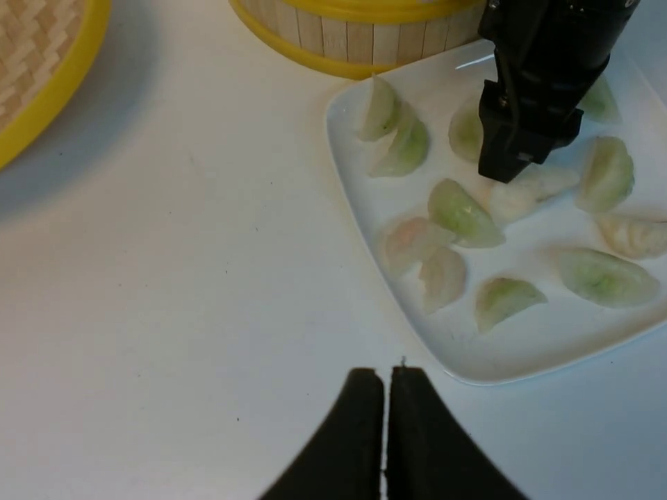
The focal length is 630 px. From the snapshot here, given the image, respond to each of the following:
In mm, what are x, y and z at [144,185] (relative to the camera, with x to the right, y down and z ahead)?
(-128, -44, 438)

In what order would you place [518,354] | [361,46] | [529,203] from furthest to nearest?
1. [361,46]
2. [529,203]
3. [518,354]

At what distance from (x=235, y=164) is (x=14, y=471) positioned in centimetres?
22.9

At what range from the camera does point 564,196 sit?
420mm

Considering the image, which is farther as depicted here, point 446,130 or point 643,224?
point 446,130

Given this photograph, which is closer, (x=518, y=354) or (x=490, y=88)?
(x=490, y=88)

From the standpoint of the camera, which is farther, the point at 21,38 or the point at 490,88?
the point at 21,38

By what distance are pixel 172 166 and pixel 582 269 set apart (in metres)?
0.282

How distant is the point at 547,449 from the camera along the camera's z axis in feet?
1.183

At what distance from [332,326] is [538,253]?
143 millimetres

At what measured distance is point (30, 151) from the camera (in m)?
0.452

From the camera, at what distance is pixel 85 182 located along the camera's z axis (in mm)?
440

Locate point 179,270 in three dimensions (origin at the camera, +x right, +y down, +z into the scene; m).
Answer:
(-0.099, 0.013, 0.413)

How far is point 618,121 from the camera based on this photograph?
0.443m

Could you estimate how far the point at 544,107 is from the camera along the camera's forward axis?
1.030 ft

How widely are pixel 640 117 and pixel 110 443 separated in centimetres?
41.2

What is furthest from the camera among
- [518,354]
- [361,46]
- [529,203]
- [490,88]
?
[361,46]

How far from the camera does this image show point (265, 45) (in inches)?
19.03

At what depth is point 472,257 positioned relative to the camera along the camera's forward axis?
1.328ft

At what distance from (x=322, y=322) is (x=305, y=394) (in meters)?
0.045

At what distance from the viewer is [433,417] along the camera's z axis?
0.304 feet

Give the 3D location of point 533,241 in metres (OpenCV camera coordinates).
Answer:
(0.132, -0.006, 0.408)

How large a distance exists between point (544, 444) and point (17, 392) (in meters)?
0.313
